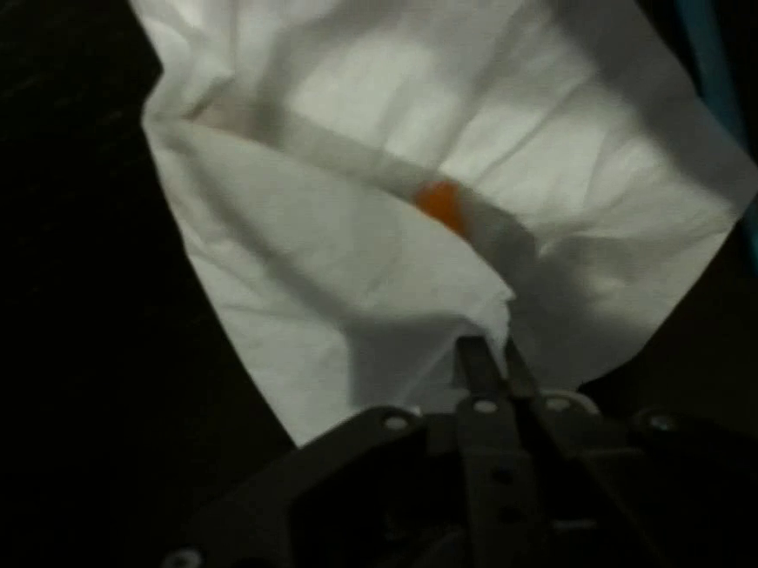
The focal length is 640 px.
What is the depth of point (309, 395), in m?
0.187
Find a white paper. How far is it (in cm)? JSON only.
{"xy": [331, 103], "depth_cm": 15.0}
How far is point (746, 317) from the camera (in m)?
0.239
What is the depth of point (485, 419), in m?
0.123
